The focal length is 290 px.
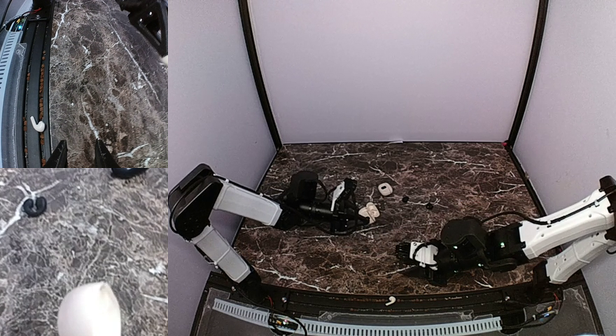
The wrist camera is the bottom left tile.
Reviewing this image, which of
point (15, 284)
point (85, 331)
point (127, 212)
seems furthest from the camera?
point (127, 212)

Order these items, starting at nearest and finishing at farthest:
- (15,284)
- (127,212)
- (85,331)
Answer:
1. (85,331)
2. (15,284)
3. (127,212)

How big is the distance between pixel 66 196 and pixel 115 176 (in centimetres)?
8.3

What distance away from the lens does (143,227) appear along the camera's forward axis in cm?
31.6

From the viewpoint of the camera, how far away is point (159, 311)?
0.24m

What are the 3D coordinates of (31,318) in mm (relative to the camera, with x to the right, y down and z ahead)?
(-43, 53, 229)

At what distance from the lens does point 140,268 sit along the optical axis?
275 millimetres

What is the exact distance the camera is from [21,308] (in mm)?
234

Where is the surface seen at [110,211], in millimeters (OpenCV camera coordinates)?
(31, -46, 329)

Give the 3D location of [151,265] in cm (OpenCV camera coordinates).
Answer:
(6.6, 1.3, 27.8)

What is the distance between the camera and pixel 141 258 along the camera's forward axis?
0.28 meters

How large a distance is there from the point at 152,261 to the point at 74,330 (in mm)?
222

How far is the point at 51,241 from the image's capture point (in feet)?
0.94

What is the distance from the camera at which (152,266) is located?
10.92 inches

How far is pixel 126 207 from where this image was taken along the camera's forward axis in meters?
0.34

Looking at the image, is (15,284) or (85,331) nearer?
(85,331)

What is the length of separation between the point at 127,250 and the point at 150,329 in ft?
0.29

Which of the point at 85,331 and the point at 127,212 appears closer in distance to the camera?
the point at 85,331

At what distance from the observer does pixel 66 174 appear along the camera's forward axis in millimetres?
373

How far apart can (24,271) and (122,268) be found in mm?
92

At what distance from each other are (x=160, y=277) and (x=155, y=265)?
0.050 feet

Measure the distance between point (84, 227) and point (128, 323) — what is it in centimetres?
11.8
